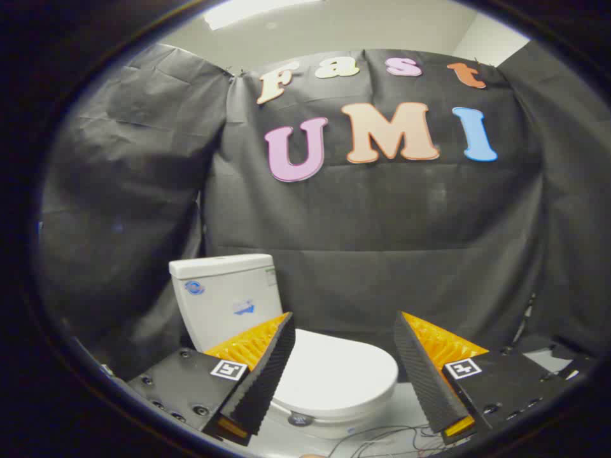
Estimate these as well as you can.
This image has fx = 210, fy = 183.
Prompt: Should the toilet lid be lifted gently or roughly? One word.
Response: Gently

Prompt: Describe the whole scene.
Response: A white toilet with a closed lid stands in front of black cloth backdrops, with colourful letters reading "Fast UMI" above it. Two gripper fingers with orange and black parts reach in from the lower edges, and some thin wires lie on the floor.

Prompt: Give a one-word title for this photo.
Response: Toilet

Prompt: Find the depth of the black cloth at (383, 254).
Response: Its depth is about 60.9 cm.

